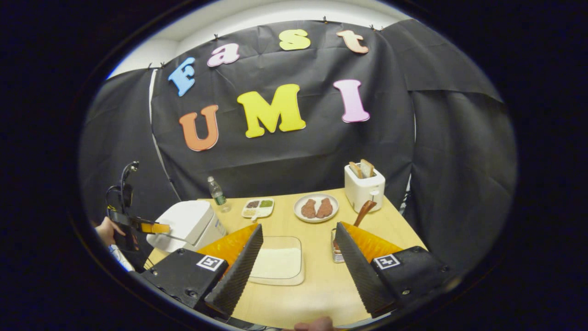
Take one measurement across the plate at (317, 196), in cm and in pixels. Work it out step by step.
True size ≈ 20.0 cm
Edges: (293, 208), (338, 208)
Apparent size = 338 - 293 = 45 px
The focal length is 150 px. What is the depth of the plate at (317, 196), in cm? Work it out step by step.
Depth = focal length · true size / apparent size = 150 · 20.0 / 45 = 66.7 cm
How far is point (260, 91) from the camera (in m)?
0.724
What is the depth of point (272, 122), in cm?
79.8
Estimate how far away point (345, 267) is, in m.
0.316
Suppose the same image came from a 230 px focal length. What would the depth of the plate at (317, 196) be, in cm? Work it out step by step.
Depth = focal length · true size / apparent size = 230 · 20.0 / 45 = 102.2 cm
